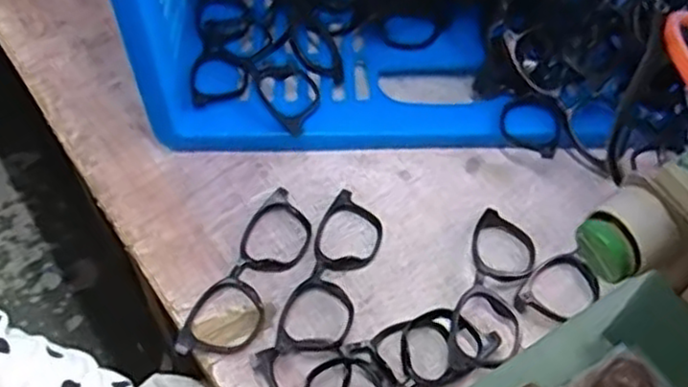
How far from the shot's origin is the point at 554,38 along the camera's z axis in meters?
0.583

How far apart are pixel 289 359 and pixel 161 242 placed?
133mm

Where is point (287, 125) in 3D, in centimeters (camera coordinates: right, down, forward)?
(-4.4, -5.3, 56.6)

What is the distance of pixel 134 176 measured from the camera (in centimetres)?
55.8

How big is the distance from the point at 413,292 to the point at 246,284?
0.386 feet

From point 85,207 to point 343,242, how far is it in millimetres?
987

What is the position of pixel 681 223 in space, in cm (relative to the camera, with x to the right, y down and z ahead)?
(8.6, 0.8, 18.5)

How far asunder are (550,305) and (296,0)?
339mm

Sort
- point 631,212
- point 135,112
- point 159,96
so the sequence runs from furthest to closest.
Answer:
point 135,112, point 159,96, point 631,212

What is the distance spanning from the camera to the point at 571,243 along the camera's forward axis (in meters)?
0.534

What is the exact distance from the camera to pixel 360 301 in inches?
19.90

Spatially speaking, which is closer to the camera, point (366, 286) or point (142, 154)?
point (366, 286)

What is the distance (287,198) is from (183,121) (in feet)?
0.349

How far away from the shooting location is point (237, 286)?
50.4 centimetres

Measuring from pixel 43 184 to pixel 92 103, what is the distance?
95.7 centimetres

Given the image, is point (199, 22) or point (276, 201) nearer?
point (276, 201)

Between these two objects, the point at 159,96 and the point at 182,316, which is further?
the point at 159,96

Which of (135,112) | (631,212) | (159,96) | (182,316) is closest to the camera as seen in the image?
(631,212)

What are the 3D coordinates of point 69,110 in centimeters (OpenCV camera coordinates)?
(-22.6, -6.8, 59.3)

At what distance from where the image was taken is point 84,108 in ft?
1.956

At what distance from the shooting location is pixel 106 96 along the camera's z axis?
0.607 meters

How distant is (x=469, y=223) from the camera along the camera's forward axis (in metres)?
0.544

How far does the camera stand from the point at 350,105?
588 mm
